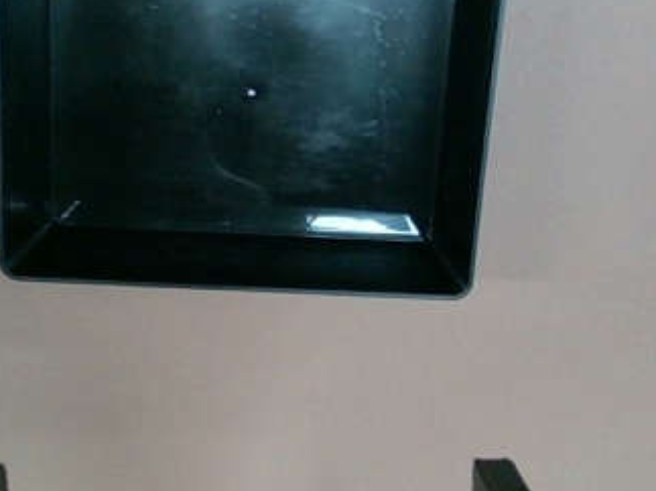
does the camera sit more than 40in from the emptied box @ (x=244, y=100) no
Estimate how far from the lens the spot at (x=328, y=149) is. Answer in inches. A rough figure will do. 24
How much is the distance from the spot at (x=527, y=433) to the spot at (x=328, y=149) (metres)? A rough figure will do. 0.30
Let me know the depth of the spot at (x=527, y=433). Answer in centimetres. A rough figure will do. 70
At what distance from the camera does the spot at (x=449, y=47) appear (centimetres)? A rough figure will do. 59
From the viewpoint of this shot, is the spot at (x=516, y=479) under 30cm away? yes
